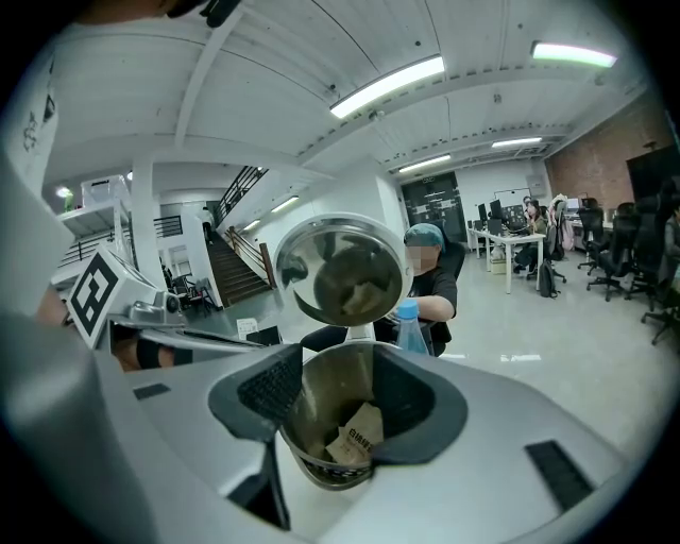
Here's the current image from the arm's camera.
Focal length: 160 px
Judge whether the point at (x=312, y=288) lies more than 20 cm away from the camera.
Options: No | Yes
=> No
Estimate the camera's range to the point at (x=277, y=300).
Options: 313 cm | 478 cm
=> 313 cm
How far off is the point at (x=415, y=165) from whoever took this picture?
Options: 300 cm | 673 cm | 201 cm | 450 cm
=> 300 cm
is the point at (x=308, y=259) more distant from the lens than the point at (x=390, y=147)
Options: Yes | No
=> No
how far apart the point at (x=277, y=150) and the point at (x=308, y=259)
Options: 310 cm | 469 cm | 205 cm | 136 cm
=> 310 cm
